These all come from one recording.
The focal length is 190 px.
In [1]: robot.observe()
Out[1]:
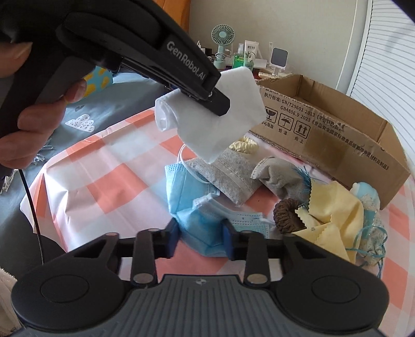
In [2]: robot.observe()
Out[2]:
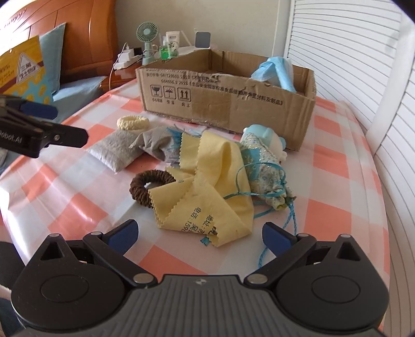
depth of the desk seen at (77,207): 0.17 m
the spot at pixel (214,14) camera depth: 0.71 m
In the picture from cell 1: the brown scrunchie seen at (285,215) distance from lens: 0.17 m
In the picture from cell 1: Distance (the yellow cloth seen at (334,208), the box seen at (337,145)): 0.09 m
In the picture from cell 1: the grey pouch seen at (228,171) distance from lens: 0.20 m
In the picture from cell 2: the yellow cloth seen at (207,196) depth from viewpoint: 0.15 m
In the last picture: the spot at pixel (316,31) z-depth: 0.46 m
